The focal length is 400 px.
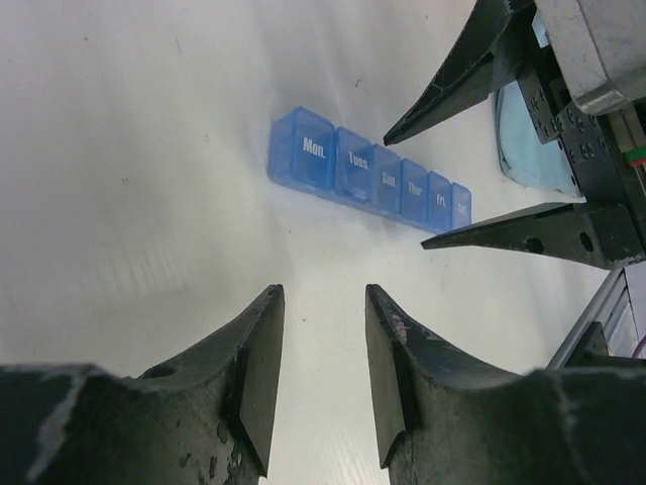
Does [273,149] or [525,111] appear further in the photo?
[525,111]

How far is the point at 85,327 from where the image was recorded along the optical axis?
143mm

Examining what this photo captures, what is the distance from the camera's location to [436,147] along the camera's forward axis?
318mm

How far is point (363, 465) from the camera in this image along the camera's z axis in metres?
0.227

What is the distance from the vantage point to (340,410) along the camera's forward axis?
0.220 m

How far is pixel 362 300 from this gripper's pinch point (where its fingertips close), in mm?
96

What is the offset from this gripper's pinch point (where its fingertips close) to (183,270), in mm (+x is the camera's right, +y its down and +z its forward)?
(-60, -7, 20)

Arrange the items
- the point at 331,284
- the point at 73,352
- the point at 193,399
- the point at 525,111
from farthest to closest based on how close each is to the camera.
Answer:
the point at 525,111, the point at 331,284, the point at 73,352, the point at 193,399

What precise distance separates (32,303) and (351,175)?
0.146 m

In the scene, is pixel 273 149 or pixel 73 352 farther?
pixel 273 149

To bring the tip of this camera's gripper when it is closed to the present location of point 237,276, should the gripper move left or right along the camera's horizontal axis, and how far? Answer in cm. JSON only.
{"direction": "left", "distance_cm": 4.1}

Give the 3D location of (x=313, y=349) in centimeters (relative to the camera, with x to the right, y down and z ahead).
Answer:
(-0.8, 5.8, 21.2)

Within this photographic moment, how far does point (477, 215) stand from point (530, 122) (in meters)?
0.141

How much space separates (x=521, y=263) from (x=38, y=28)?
41.4 cm

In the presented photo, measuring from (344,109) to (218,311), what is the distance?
148 mm

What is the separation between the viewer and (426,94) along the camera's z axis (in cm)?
19.8

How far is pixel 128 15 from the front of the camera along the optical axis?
0.543 feet

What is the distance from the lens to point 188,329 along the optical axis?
16.8 centimetres

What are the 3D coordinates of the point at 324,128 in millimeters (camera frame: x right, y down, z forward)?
(-2, -59, 205)

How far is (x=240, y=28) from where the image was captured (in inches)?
7.98

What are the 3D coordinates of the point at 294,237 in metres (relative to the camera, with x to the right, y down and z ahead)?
(-0.019, -0.002, 0.211)

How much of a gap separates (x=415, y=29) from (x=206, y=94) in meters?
0.210

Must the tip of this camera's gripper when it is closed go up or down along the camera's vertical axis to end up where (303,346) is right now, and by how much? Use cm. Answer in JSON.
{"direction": "down", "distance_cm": 3.6}

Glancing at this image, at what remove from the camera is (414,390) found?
0.221ft

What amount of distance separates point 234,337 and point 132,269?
0.084 meters

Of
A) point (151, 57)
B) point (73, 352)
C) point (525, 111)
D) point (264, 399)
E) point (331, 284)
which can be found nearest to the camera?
point (264, 399)

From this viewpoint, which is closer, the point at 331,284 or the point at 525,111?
the point at 331,284
